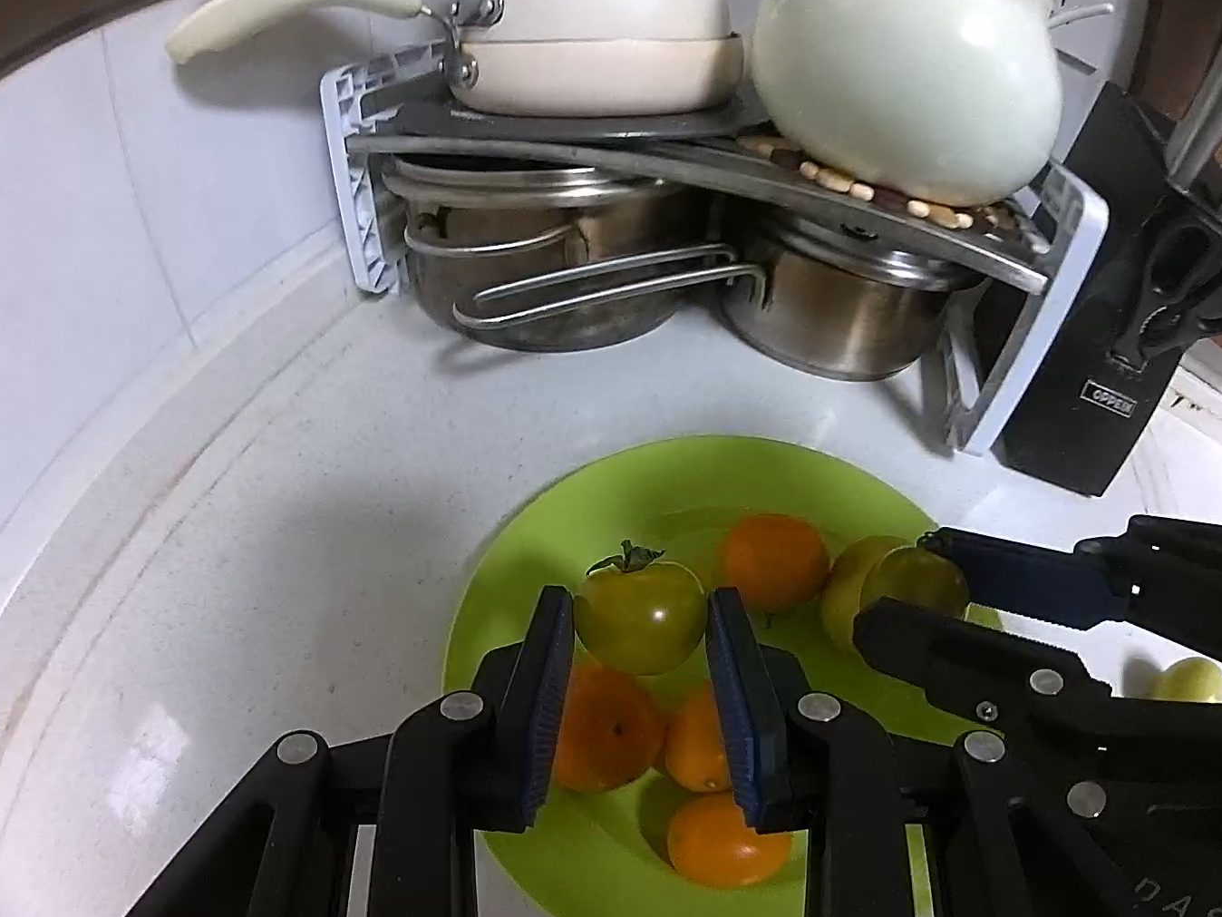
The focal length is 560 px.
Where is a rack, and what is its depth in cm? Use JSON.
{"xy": [354, 209], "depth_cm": 28.7}
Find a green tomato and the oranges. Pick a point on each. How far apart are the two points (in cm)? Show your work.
Green tomato: at (640, 617), depth ≈ 11.3 cm
Oranges: at (773, 562), depth ≈ 19.2 cm
Difference in the image plane ≈ 4.8 cm
Depth difference = 19.2 - 11.3 = 7.9 cm
Distance = sqrt(difference in the image plane^2 + depth difference^2) = sqrt(4.8^2 + 7.9^2) = 9.2 cm
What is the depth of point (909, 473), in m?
0.276
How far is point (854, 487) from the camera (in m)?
0.241
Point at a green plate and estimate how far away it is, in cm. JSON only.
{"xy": [499, 617], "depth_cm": 19.3}
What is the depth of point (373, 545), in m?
0.227
